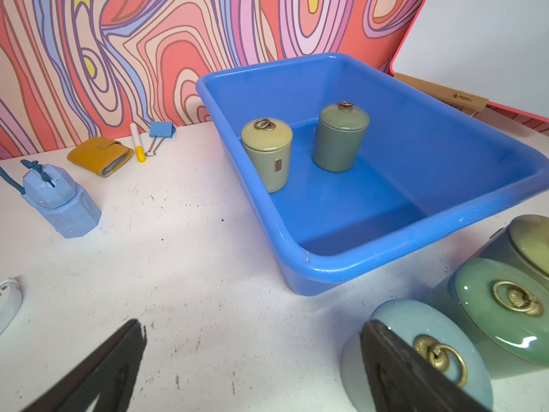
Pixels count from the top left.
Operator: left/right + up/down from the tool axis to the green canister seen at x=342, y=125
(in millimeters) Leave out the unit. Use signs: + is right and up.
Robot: +145, +26
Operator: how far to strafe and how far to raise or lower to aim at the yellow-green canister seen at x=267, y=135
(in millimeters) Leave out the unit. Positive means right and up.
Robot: +23, +19
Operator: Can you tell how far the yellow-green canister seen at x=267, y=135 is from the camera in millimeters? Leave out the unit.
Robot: 334
